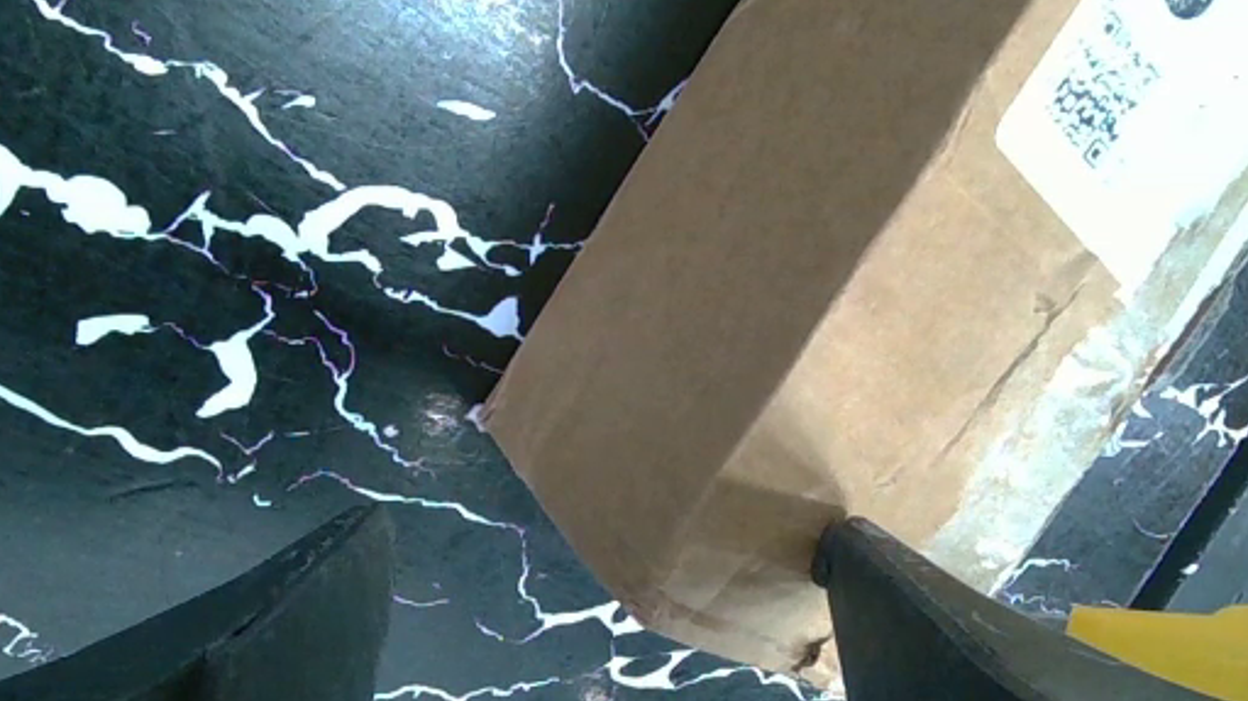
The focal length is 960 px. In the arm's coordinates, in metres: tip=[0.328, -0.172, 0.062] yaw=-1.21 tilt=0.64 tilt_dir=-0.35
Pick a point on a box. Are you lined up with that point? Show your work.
Box: pixel (1031, 64)
Where the gripper would land if lowered vertically: (614, 540)
Error right in the image ≈ 0.050 m
Error up in the image ≈ 0.071 m
Image right, in the arm's axes = (cos(yaw), sin(yaw)) = (cos(-1.21), sin(-1.21)) = (0.353, -0.936)
Image up, in the arm's axes = (-sin(yaw), cos(yaw)) = (0.936, 0.353)
Move = error right × image right + error up × image up = 0.050 × (0.353, -0.936) + 0.071 × (0.936, 0.353) = (0.084, -0.022) m
Target = tip + move = (0.328, -0.172) + (0.084, -0.022) = (0.412, -0.194) m
Distance to move = √(0.084² + (-0.022)²) = 0.087 m
Lined up (within 0.02 m)? 0.087 ≥ 0.02, so no
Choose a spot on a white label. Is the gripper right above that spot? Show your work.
White label: pixel (1244, 10)
Where the gripper would land if lowered vertically: (614, 540)
Error right in the image ≈ 0.090 m
Error up in the image ≈ 0.078 m
Image right, in the arm's axes = (cos(yaw), sin(yaw)) = (cos(-1.21), sin(-1.21)) = (0.353, -0.936)
Image up, in the arm's axes = (-sin(yaw), cos(yaw)) = (0.936, 0.353)
Move = error right × image right + error up × image up = 0.090 × (0.353, -0.936) + 0.078 × (0.936, 0.353) = (0.105, -0.057) m
Target = tip + move = (0.328, -0.172) + (0.105, -0.057) = (0.433, -0.229) m
Distance to move = √(0.105² + (-0.057)²) = 0.119 m
Lined up (within 0.02 m)? 0.119 ≥ 0.02, so no
